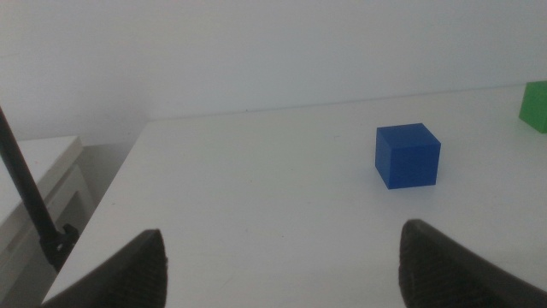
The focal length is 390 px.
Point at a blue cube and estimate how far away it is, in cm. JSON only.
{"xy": [407, 144], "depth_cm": 38.2}
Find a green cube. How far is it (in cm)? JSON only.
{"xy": [532, 115], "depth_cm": 48.9}
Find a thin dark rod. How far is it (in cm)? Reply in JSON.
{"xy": [12, 156], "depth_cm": 40.3}
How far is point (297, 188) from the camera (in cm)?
42.4
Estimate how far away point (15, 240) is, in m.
0.445
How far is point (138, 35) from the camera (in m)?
0.571
